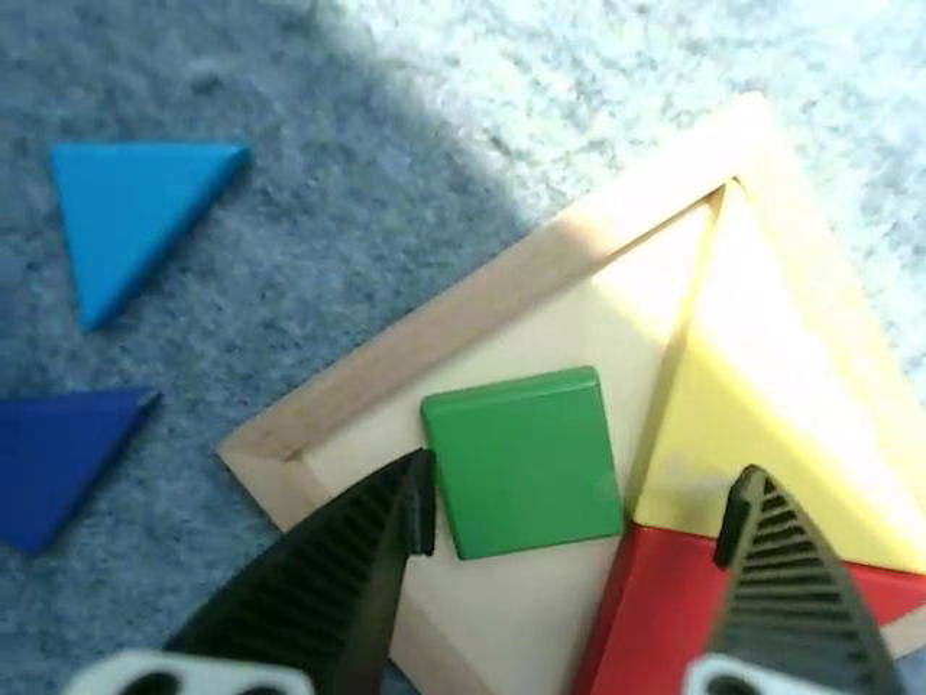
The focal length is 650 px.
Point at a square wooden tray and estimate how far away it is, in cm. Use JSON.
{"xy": [478, 310], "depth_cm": 12.5}
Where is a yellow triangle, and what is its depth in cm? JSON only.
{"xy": [767, 393], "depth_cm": 12.6}
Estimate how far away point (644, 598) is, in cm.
13.7
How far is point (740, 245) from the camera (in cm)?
12.1
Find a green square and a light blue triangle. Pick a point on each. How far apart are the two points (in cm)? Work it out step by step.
Green square: pixel (528, 461), depth ≈ 13.0 cm
Light blue triangle: pixel (132, 203), depth ≈ 11.7 cm
Difference across the image ≈ 8.7 cm
Depth difference = 13.0 − 11.7 = 1.3 cm
Distance = √(difference across the image² + depth difference²) = √(8.7² + 1.3²) = 8.8 cm
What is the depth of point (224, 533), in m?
0.146
